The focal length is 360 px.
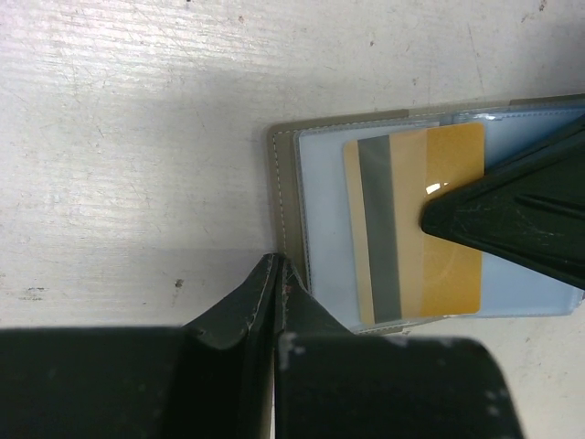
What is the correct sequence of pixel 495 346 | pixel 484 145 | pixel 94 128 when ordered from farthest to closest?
pixel 495 346, pixel 484 145, pixel 94 128

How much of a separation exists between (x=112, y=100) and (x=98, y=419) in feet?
0.38

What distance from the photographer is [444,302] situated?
0.16 metres

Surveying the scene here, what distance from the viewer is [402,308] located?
0.524 feet

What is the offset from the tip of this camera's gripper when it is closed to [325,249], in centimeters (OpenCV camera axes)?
(2.0, -0.6, 0.1)

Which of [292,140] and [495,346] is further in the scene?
[495,346]

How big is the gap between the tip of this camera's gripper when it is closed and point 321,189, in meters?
0.04

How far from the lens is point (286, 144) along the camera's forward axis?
0.447 feet

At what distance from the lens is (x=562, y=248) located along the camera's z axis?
125 millimetres

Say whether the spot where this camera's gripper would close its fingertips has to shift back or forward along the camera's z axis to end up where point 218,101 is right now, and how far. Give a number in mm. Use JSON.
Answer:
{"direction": "back", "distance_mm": 23}

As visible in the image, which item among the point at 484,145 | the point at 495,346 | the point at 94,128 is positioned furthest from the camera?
the point at 495,346

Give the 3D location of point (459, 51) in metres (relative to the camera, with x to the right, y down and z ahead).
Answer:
(0.066, -0.067, 0.140)

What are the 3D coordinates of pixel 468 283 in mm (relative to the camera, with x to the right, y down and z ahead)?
(77, 26, 155)

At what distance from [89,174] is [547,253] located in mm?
165

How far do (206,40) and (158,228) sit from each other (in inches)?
2.69

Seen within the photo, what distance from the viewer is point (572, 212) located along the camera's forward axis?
12.1 cm

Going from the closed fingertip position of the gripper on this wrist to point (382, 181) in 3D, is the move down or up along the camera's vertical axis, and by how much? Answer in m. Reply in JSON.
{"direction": "up", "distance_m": 0.034}

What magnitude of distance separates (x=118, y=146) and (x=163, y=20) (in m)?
0.04

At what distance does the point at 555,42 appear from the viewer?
147 mm

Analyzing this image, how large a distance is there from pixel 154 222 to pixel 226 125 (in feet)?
0.15

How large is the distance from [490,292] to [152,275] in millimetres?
143

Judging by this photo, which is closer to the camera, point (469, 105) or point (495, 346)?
point (469, 105)

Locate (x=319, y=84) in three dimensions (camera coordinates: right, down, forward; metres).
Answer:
(0.011, -0.051, 0.132)

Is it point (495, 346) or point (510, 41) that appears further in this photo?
point (495, 346)

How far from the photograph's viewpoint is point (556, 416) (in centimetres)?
23.6

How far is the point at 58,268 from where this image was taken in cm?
13.2

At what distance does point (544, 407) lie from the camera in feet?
0.75
